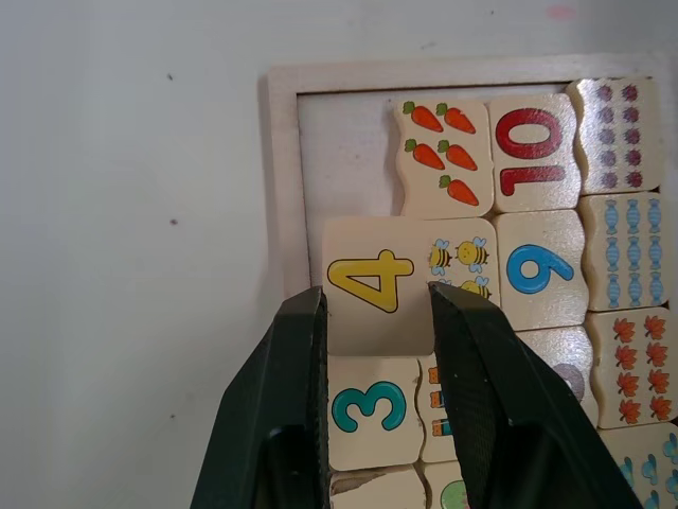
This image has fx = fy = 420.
Question: Which is the far one, the spot at (449, 330) or the spot at (588, 368)? Use a full sentence.
Answer: Of the spot at (449, 330) and the spot at (588, 368), the one farther from the camera is the spot at (588, 368).

Question: Distance between the spot at (449, 330) and the spot at (210, 290) please
I need it in m. Use a full sentence.
Answer: The 3D distance between the spot at (449, 330) and the spot at (210, 290) comes to 0.070 m.

Question: From the viewpoint of this shot, is the spot at (625, 321) under 0.3 m away? Return a boolean.
Answer: True

Question: Can you tell how far the spot at (210, 290) is from the camera? I need it in m. Use a full sentence.
Answer: The spot at (210, 290) is at a depth of 0.121 m.

Question: So how far away from us is the spot at (214, 227) in this picture? I need it in m. Use a full sentence.
Answer: The camera is separated from the spot at (214, 227) by 0.121 m.

Question: Can you tell if the spot at (397, 53) is more than 0.2 m away from the camera? Return a boolean.
Answer: False

